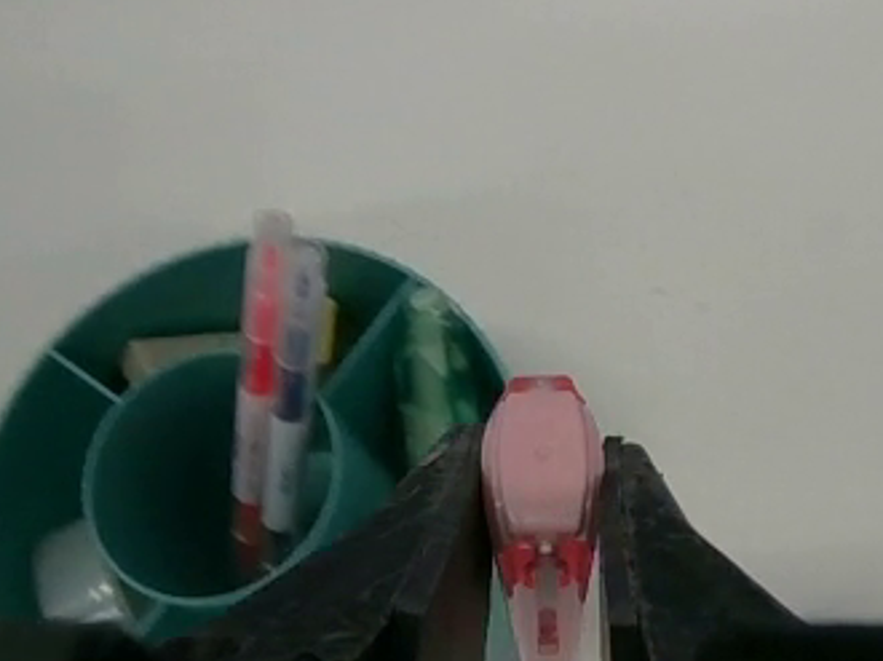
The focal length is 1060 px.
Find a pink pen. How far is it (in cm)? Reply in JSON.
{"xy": [544, 437], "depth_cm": 12.6}
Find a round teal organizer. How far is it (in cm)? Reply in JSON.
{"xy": [28, 499], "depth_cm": 28.6}
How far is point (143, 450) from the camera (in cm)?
26.8
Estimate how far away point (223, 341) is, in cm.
32.6
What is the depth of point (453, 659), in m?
0.072
